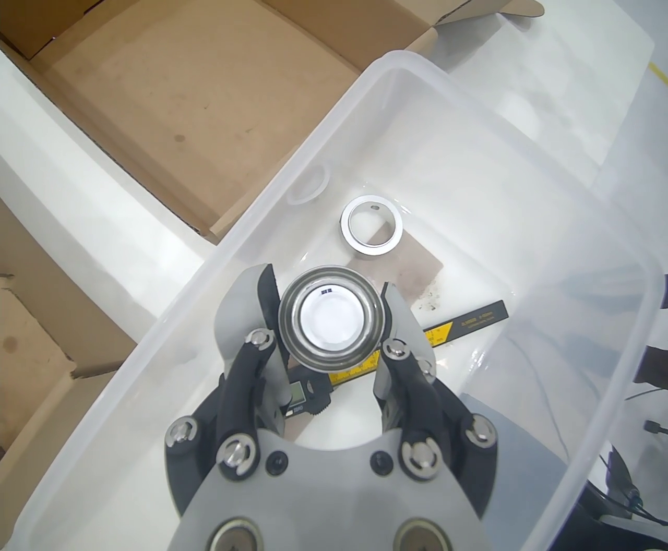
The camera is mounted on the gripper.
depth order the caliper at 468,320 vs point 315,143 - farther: The caliper at 468,320
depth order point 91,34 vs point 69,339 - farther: Point 91,34
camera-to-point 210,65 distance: 8 inches
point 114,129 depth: 8 inches
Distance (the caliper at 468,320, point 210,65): 13 inches
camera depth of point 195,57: 8 inches
